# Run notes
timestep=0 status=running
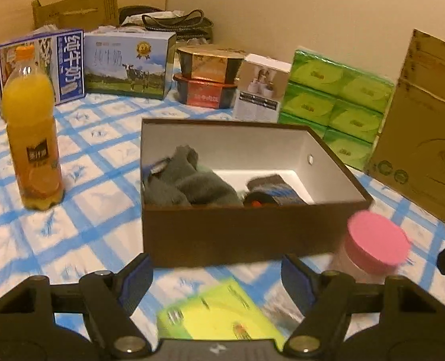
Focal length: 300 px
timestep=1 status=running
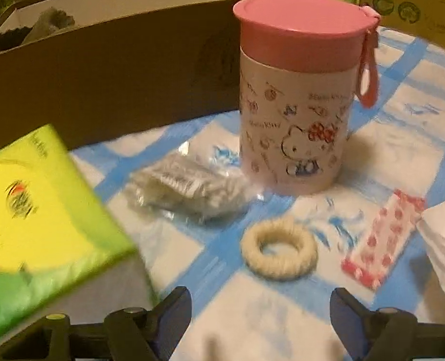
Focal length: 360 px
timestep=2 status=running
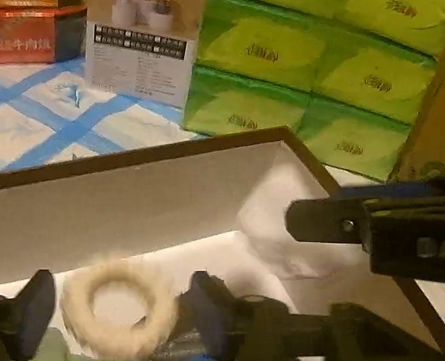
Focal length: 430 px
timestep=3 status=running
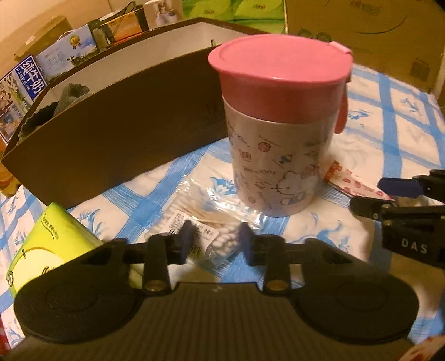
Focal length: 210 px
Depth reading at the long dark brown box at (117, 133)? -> 18.8 cm
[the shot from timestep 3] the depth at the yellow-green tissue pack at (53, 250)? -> 10.1 cm
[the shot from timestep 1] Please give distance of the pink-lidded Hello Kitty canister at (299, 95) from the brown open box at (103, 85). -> 17.4 cm
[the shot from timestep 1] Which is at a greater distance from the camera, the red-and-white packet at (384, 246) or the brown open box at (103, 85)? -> the brown open box
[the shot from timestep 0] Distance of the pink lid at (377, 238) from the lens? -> 32.5 cm
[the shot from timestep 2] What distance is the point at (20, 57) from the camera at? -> 51.6 cm
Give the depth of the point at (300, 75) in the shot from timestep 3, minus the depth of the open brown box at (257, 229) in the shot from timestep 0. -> -29.9 cm
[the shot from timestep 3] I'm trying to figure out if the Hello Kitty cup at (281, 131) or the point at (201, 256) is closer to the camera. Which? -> the Hello Kitty cup at (281, 131)
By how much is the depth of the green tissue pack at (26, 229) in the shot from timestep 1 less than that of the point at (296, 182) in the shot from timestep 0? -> 47.8 cm
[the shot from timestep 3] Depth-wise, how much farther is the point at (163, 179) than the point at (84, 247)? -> 12.5 cm
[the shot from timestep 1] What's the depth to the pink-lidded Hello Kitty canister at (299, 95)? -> 21.7 cm
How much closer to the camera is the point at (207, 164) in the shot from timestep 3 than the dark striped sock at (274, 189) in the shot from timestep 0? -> 31.0 cm
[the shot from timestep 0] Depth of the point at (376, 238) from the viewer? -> 32.4 cm
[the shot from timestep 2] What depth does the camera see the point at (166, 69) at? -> 48.9 cm
